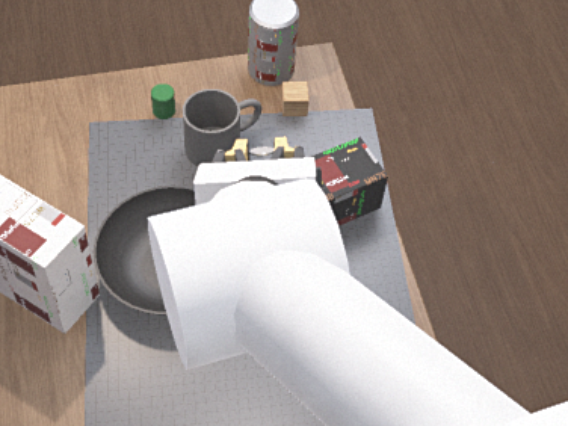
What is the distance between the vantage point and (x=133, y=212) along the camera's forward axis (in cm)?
119.0

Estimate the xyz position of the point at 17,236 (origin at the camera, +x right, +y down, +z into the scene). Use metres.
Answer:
(-0.276, 0.024, 1.021)

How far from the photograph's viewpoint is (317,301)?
51.7 centimetres

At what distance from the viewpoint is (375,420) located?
0.471 metres

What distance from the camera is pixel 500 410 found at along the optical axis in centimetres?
45.4

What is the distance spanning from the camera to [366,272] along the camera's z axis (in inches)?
46.80

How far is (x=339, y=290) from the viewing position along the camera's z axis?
0.523 metres

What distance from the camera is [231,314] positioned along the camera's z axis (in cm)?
54.6

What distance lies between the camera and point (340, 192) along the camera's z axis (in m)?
1.165

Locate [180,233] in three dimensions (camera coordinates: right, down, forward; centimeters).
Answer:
(-5.8, 1.1, 55.1)
